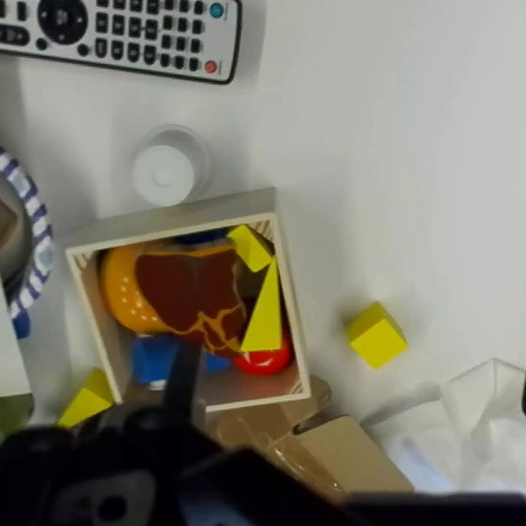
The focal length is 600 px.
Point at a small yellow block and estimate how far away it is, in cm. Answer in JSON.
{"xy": [374, 332], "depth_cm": 40.1}
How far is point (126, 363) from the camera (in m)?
0.40
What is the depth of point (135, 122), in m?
0.39
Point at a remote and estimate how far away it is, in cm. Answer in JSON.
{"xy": [160, 37], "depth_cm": 35.0}
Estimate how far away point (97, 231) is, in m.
0.38
